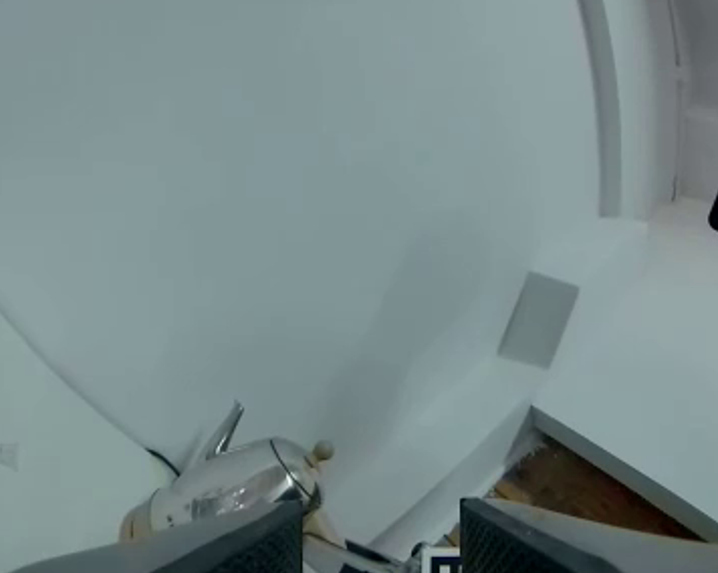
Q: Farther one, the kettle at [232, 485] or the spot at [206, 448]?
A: the spot at [206, 448]
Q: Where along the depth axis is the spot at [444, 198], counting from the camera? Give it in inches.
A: 21 inches
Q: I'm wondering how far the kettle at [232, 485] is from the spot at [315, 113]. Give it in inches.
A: 18 inches
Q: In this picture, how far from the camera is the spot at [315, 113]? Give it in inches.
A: 16 inches
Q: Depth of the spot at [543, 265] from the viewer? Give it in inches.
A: 28 inches
